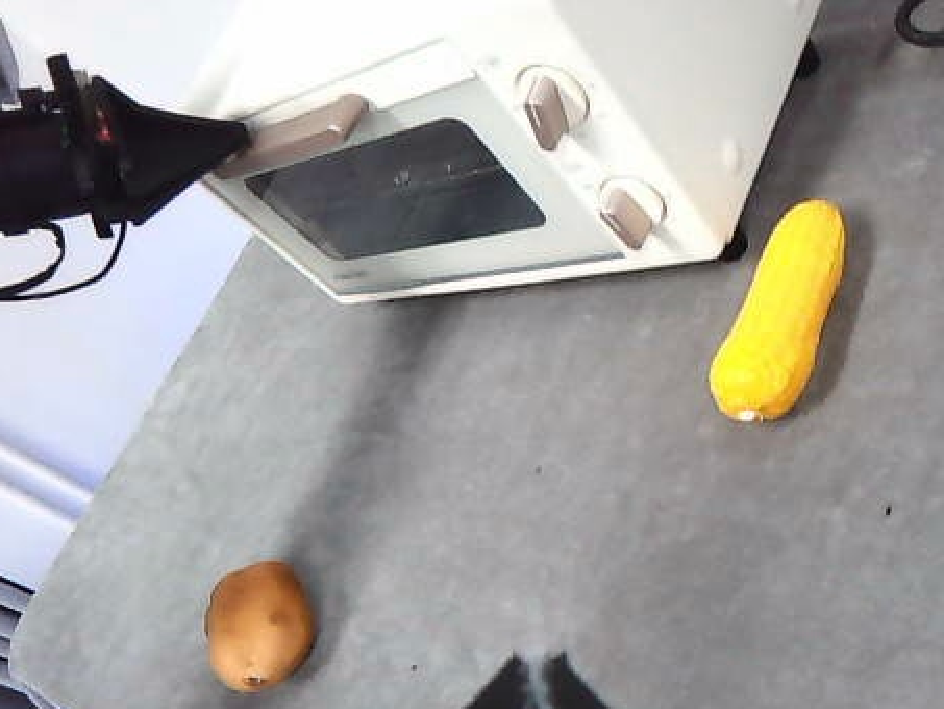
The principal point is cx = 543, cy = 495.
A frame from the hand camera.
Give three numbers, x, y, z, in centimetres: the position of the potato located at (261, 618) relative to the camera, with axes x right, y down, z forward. (-17.0, 7.4, 56.8)
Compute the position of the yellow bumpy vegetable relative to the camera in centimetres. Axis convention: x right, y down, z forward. (10.3, -6.0, 44.3)
